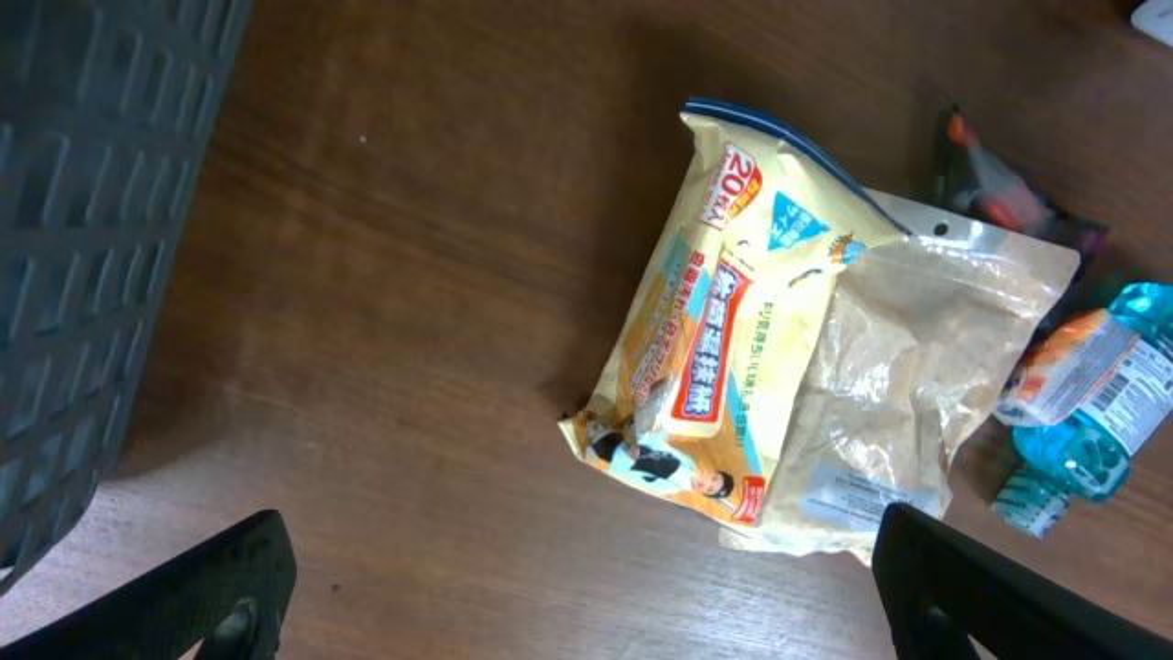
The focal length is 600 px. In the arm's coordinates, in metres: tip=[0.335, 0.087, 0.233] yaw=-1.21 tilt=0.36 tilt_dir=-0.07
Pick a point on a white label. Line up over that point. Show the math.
White label: pixel (845, 501)
Going straight down, the gripper lands at: (519, 333)
Offset right in the picture ≈ 0.191 m
Offset up in the picture ≈ -0.098 m
Picture right, in the arm's axes = (cos(yaw), sin(yaw)) = (cos(-1.21), sin(-1.21)) = (0.353, -0.936)
Picture up, in the arm's axes = (-sin(yaw), cos(yaw)) = (0.936, 0.353)
Move = offset right × picture right + offset up × picture up = 0.191 × (0.353, -0.936) + (-0.098) × (0.936, 0.353) = (-0.024, -0.213) m
Target = tip + move = (0.335, 0.087) + (-0.024, -0.213) = (0.311, -0.126) m
Distance to move = √((-0.024)² + (-0.213)²) = 0.214 m
Lined up already (within 0.02 m)? 0.214 ≥ 0.02, so no
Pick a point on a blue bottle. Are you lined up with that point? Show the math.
Blue bottle: pixel (1085, 404)
Going straight down, the gripper lands at: (519, 333)
Offset right in the picture ≈ 0.349 m
Offset up in the picture ≈ -0.043 m
Picture right, in the arm's axes = (cos(yaw), sin(yaw)) = (cos(-1.21), sin(-1.21)) = (0.353, -0.936)
Picture up, in the arm's axes = (-sin(yaw), cos(yaw)) = (0.936, 0.353)
Move = offset right × picture right + offset up × picture up = 0.349 × (0.353, -0.936) + (-0.043) × (0.936, 0.353) = (0.083, -0.342) m
Target = tip + move = (0.335, 0.087) + (0.083, -0.342) = (0.418, -0.255) m
Distance to move = √(0.083² + (-0.342)²) = 0.352 m
Lined up (within 0.02 m)? 0.352 ≥ 0.02, so no
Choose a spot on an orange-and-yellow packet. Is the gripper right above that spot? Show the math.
Orange-and-yellow packet: pixel (776, 220)
Going straight down, the gripper lands at: (519, 333)
Offset right in the picture ≈ 0.125 m
Offset up in the picture ≈ 0.063 m
Picture right, in the arm's axes = (cos(yaw), sin(yaw)) = (cos(-1.21), sin(-1.21)) = (0.353, -0.936)
Picture up, in the arm's axes = (-sin(yaw), cos(yaw)) = (0.936, 0.353)
Move = offset right × picture right + offset up × picture up = 0.125 × (0.353, -0.936) + 0.063 × (0.936, 0.353) = (0.103, -0.095) m
Target = tip + move = (0.335, 0.087) + (0.103, -0.095) = (0.438, -0.008) m
Distance to move = √(0.103² + (-0.095)²) = 0.140 m
Lined up (within 0.02 m)? 0.140 ≥ 0.02, so no
